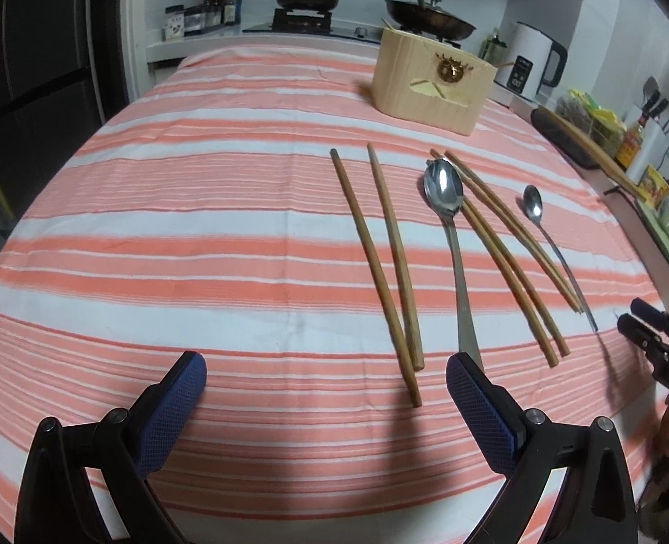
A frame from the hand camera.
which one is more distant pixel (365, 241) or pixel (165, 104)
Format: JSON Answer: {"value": "pixel (165, 104)"}
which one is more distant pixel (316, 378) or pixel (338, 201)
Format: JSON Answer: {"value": "pixel (338, 201)"}
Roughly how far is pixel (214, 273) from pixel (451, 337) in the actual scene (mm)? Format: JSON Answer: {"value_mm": 147}
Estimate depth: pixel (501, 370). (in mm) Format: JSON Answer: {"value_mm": 150}
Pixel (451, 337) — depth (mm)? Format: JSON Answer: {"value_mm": 161}
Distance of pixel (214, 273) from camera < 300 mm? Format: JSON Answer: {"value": true}
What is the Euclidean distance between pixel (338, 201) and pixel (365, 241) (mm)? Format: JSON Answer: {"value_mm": 47}
